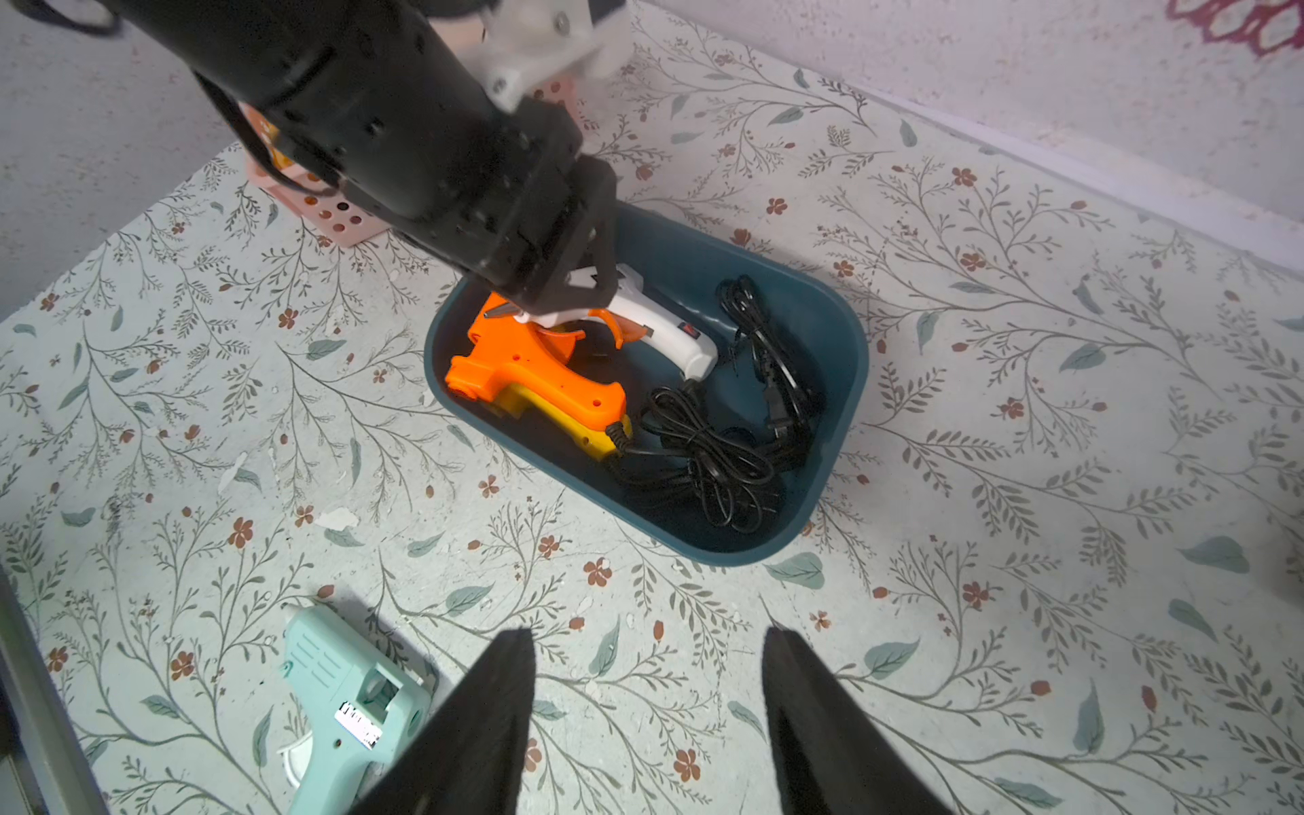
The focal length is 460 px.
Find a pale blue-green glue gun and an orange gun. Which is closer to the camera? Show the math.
Pale blue-green glue gun: at (364, 703), depth: about 25.3 cm
Orange gun: at (513, 371), depth: about 28.4 cm
Depths: 25.3 < 28.4
Closer to the camera: pale blue-green glue gun
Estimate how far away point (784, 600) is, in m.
0.270
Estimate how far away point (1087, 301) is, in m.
0.315
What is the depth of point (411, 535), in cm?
30.8
